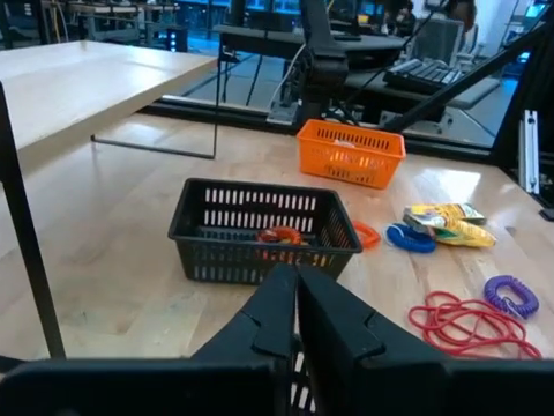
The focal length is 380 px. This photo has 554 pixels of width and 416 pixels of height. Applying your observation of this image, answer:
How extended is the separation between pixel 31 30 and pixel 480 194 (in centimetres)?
379.7

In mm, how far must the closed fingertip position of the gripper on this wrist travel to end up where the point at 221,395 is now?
75

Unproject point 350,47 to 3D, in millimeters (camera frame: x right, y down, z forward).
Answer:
(203, -447, 1057)

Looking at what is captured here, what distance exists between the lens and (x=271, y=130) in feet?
2.371

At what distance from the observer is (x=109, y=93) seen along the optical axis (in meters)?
0.278

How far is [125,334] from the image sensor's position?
26.4 cm

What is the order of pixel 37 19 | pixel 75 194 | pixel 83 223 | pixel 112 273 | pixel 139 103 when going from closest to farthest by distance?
1. pixel 139 103
2. pixel 112 273
3. pixel 83 223
4. pixel 75 194
5. pixel 37 19

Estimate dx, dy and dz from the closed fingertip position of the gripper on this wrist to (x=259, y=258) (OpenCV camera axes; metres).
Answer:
(-0.019, 0.021, 0.193)

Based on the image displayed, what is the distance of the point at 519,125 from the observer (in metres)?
0.653

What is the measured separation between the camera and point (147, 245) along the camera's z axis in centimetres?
36.1

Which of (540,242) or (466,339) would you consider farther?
(540,242)

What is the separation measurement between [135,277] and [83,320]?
58 millimetres

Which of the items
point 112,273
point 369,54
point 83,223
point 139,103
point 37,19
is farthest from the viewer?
point 37,19

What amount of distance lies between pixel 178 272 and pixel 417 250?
0.252m

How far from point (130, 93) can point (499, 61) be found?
2.081 feet

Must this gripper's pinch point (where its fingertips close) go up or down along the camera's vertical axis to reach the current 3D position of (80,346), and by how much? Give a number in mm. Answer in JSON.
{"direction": "down", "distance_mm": 76}

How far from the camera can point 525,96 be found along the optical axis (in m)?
0.640

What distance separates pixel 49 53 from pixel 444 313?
0.474 meters

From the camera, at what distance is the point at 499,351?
11.65 inches

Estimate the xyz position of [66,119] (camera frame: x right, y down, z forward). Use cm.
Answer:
(-12.4, -5.2, 21.2)

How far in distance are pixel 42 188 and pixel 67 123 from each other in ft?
0.900

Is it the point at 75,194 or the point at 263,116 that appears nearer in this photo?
the point at 75,194

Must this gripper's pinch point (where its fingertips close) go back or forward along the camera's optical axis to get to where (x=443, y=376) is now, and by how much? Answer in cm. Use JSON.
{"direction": "back", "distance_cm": 7.2}

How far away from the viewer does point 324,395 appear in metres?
0.079

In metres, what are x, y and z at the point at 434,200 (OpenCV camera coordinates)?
(0.221, -0.010, 0.538)

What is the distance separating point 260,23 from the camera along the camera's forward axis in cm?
111.9
